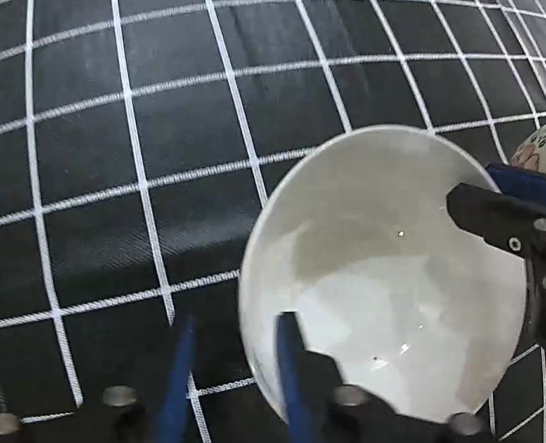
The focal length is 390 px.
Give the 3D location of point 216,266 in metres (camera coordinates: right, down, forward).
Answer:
(-0.024, 0.019, 0.164)

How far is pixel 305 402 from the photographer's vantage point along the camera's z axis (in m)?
0.079

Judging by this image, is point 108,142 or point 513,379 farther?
point 513,379

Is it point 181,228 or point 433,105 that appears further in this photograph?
point 433,105

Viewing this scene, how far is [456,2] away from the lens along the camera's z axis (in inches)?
8.89

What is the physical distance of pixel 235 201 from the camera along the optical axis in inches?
6.70

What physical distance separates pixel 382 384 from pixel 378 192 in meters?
0.080

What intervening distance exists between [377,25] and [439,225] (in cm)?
12.9

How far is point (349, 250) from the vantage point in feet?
0.526

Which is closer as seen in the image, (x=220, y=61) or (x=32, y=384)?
(x=32, y=384)

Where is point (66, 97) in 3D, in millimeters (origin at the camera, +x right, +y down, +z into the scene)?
(-98, -60, 162)

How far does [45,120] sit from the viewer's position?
0.158 m

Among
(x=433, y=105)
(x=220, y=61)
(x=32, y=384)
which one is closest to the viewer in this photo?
(x=32, y=384)

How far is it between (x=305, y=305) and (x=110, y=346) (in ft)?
0.279

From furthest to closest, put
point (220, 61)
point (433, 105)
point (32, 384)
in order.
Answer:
point (433, 105) > point (220, 61) > point (32, 384)

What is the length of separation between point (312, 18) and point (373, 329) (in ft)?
0.541

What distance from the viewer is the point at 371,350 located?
0.160 meters

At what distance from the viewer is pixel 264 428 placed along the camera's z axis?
0.510ft

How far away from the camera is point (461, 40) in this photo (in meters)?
0.219

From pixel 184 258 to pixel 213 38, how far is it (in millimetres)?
112

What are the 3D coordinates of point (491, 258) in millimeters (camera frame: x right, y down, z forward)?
(88, 15, 138)

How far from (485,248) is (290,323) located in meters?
0.087

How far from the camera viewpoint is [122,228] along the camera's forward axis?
0.158m
